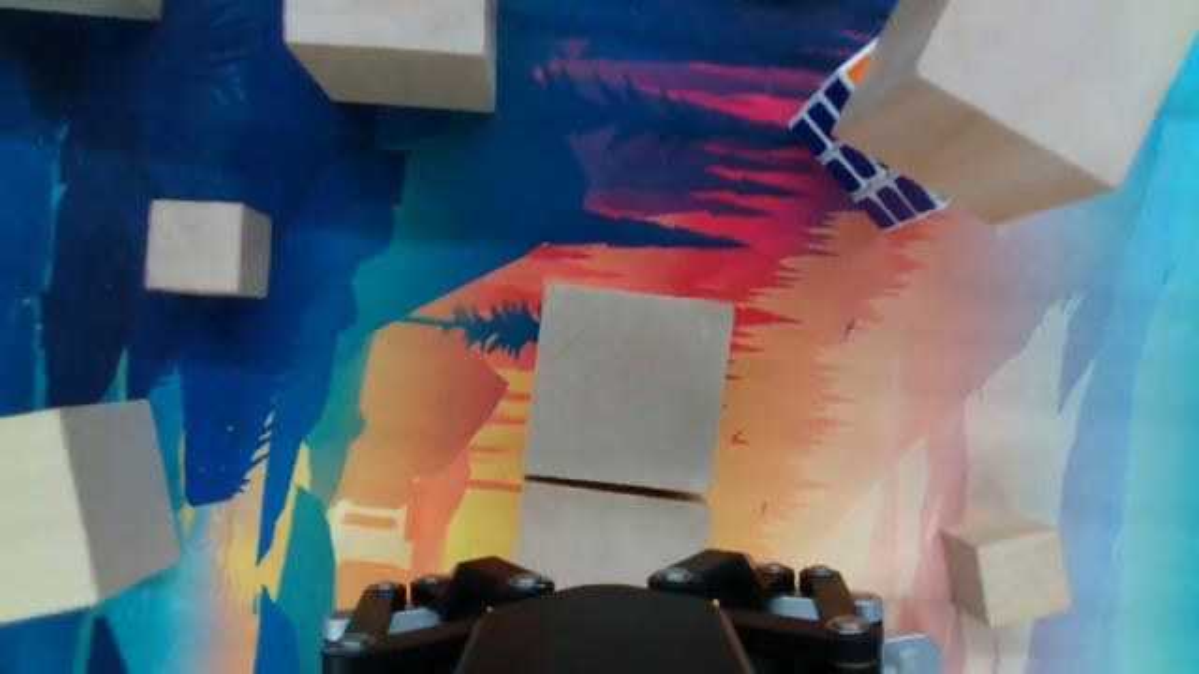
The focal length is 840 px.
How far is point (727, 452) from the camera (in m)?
0.321
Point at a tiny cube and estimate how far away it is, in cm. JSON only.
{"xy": [210, 234], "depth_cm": 27.8}
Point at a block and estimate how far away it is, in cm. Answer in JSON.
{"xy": [88, 536], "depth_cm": 25.1}
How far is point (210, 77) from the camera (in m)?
0.306
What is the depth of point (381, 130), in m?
0.310
